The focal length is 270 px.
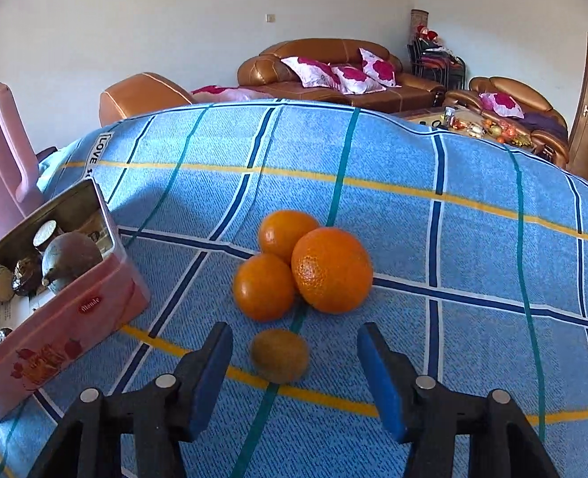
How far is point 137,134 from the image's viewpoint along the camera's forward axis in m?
0.271

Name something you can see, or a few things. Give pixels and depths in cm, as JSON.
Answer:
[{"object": "kiwi", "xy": [279, 355], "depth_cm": 11.3}]

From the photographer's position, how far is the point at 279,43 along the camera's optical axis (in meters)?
2.058

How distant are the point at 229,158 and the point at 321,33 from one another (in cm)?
292.4

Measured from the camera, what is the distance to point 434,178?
18.6 centimetres

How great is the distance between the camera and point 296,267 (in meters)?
0.138

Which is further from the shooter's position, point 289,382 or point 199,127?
point 199,127

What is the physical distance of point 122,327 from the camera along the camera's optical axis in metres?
0.143

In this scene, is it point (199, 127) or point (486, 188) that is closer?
point (486, 188)

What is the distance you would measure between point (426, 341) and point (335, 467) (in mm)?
81

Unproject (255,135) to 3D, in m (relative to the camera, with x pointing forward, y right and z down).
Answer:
(0.233, -0.034, -0.094)

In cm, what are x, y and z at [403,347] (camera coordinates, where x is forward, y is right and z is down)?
(12.8, 5.8, 5.7)

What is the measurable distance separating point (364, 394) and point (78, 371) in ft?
0.557

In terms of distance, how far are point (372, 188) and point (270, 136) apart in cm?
10.0

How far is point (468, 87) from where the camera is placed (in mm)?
2541

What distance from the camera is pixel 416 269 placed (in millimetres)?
167

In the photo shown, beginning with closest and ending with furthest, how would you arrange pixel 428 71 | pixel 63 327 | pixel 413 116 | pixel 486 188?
pixel 63 327, pixel 486 188, pixel 413 116, pixel 428 71

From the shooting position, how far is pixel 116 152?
0.886 ft
